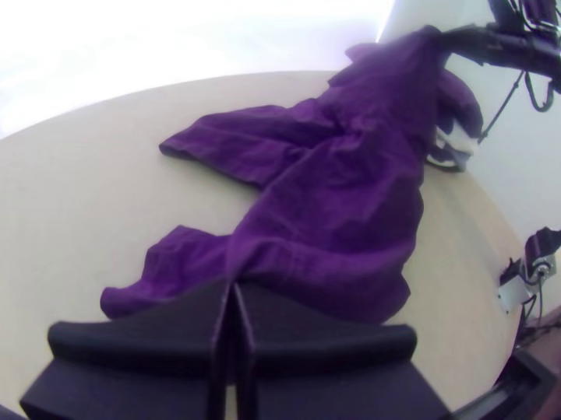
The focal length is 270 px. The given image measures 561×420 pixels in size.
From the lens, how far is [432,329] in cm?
27.4

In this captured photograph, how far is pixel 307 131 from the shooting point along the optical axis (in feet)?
1.095

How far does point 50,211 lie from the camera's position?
21.5 cm

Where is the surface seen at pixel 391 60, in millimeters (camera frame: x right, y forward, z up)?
(159, 301, 198)

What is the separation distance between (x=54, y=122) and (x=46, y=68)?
14.8 cm

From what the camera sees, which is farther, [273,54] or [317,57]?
[317,57]

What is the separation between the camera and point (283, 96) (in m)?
0.494

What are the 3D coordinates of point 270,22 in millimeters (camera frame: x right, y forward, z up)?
(-2, 571, 480)

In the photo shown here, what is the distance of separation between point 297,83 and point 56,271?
1.842 feet

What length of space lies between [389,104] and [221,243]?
258mm

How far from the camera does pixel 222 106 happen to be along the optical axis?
1.360 ft

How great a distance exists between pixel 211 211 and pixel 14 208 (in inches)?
9.68

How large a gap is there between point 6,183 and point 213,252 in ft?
0.982

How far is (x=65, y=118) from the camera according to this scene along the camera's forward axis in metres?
0.304

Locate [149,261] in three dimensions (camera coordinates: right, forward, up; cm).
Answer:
(-10.7, 20.0, -4.3)

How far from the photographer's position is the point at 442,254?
356 mm

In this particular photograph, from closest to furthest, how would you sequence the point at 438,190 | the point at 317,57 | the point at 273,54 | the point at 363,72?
the point at 363,72, the point at 438,190, the point at 273,54, the point at 317,57

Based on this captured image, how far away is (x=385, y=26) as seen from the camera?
2.789ft

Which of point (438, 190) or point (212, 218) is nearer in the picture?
point (212, 218)

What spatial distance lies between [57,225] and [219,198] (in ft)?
0.611

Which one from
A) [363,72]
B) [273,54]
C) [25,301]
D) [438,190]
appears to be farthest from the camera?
[273,54]

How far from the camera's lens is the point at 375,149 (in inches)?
11.23

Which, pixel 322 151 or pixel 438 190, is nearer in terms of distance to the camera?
pixel 322 151
